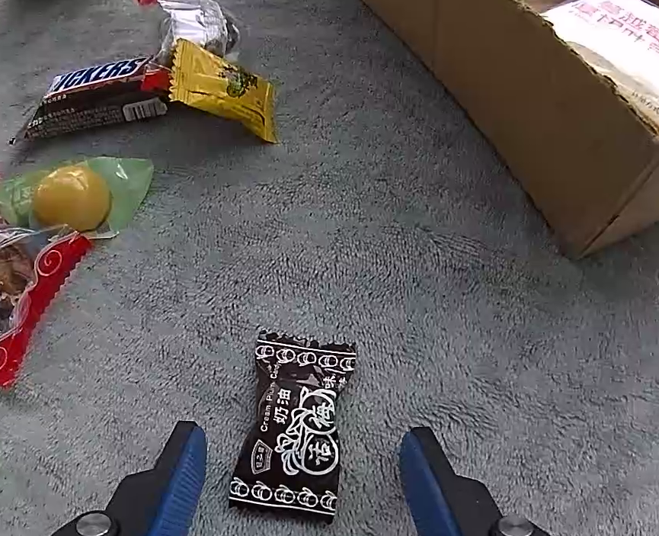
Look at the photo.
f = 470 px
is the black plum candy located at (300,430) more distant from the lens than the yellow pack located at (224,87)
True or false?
false
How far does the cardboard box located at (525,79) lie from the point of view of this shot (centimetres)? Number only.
14
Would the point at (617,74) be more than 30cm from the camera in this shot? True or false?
false
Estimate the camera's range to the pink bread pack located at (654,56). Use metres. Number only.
0.15
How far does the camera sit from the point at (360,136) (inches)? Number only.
7
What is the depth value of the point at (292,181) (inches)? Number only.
6
